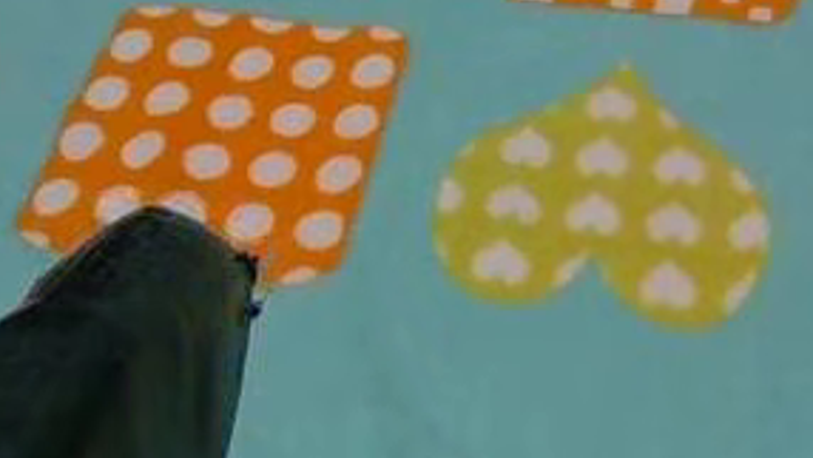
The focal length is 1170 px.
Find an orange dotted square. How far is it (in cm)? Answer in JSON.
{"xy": [234, 120], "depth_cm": 48.0}
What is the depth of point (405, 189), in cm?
45.5
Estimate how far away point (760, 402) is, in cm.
39.4
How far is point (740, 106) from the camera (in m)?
0.476
